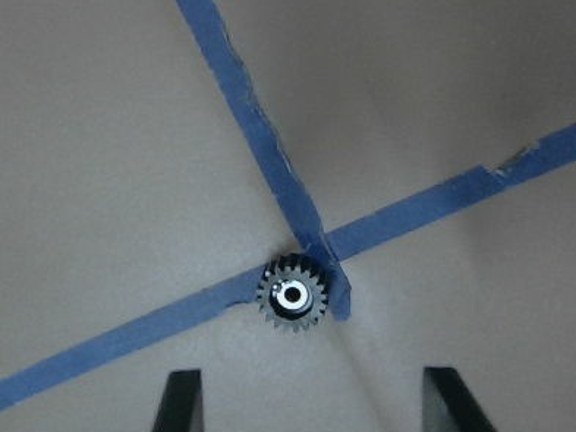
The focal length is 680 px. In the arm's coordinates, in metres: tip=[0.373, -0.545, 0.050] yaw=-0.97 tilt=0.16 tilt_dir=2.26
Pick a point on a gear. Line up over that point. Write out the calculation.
Gear: pixel (292, 296)
Spot straight below the gripper: (326, 321)
Error right in the picture ≈ -0.010 m
Error up in the picture ≈ 0.010 m
Picture right, in the arm's axes = (cos(yaw), sin(yaw)) = (cos(-0.97), sin(-0.97)) = (0.565, -0.825)
Picture up, in the arm's axes = (-sin(yaw), cos(yaw)) = (0.825, 0.565)
Move = error right × picture right + error up × picture up = -0.010 × (0.565, -0.825) + 0.010 × (0.825, 0.565) = (0.003, 0.014) m
Target = tip + move = (0.373, -0.545) + (0.003, 0.014) = (0.376, -0.531) m
Length of the move = √(0.003² + 0.014²) = 0.014 m
Lined up before the move (within 0.02 m)? 0.014 < 0.02, so yes
